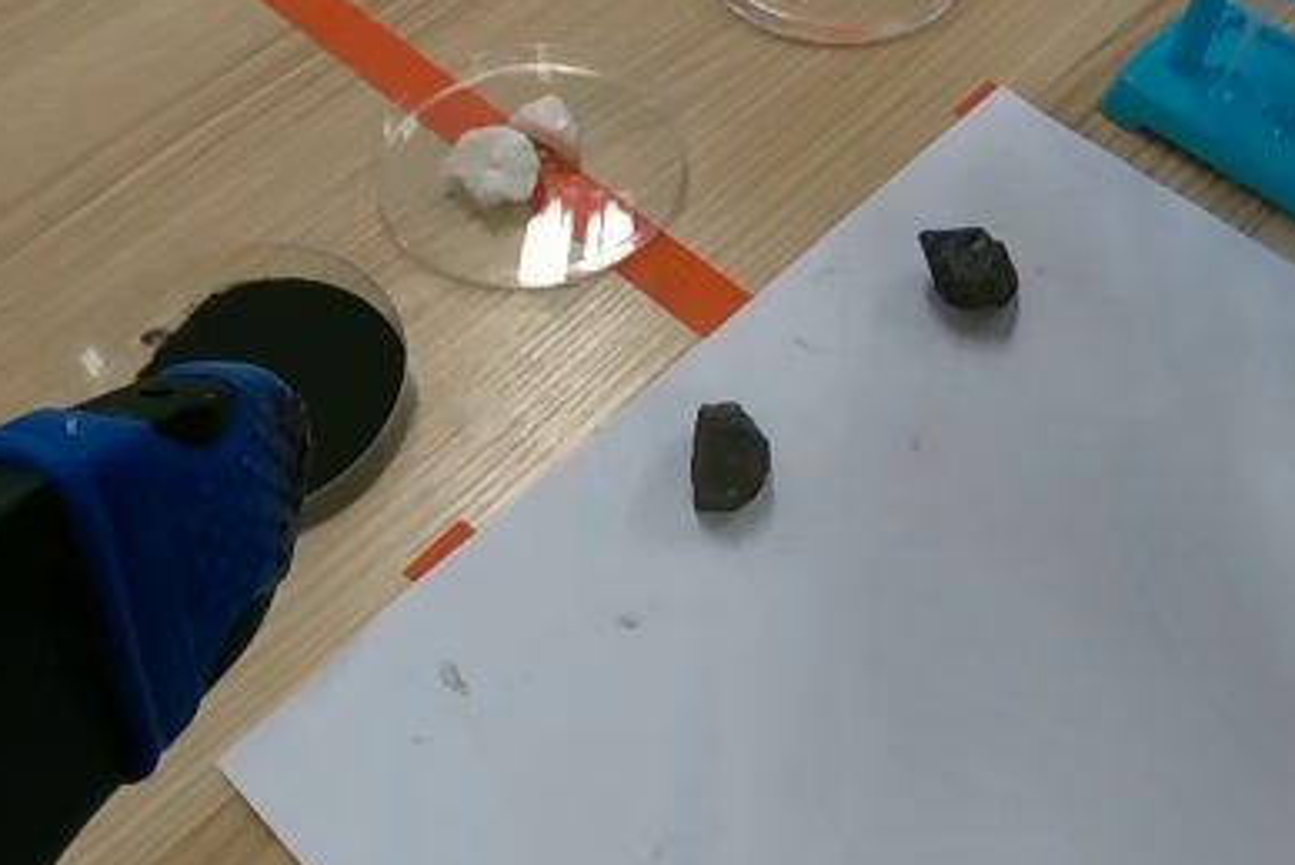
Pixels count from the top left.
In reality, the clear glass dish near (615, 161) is 3.6 inches wide.
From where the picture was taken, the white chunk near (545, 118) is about 15.2 inches away.
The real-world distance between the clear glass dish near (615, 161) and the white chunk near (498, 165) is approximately 1.5 inches.
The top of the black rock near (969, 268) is 0.7 inches above the table.
